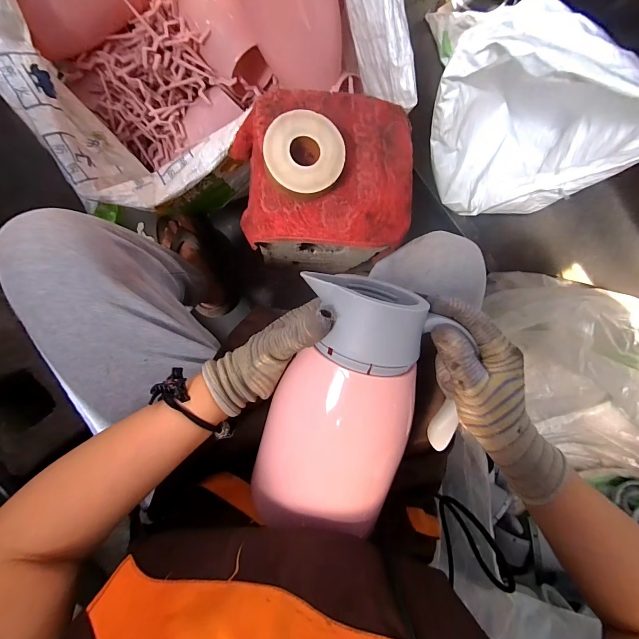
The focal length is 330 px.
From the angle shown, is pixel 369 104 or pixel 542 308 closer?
pixel 369 104

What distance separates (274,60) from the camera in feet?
1.714

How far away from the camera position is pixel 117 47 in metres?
0.538

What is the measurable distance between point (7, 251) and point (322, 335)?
306mm

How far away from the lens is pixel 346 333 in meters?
0.251

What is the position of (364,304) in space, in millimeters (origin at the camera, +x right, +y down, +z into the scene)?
(34, -11, 246)

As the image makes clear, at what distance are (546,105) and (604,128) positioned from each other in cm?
23.3

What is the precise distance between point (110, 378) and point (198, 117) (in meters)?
0.486

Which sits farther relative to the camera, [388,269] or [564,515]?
[388,269]

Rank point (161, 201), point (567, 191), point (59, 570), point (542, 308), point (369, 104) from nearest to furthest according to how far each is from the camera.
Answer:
point (59, 570), point (369, 104), point (161, 201), point (542, 308), point (567, 191)

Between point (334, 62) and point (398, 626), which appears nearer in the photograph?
point (398, 626)

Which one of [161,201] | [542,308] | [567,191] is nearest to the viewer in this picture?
[161,201]

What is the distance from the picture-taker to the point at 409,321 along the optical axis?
0.258 m

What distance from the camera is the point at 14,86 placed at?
1.342 ft

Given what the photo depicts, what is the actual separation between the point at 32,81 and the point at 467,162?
759 mm

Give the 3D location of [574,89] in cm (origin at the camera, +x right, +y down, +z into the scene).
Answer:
(61.0, -54.8, 77.4)

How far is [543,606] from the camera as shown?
1.632 ft

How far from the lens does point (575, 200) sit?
0.934 metres

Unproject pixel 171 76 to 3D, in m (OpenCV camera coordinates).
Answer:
(-0.248, -0.407, 0.550)

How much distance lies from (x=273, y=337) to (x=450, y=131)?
0.583m

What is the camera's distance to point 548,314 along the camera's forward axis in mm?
585

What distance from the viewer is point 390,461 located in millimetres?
303

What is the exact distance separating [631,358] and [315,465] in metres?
0.591
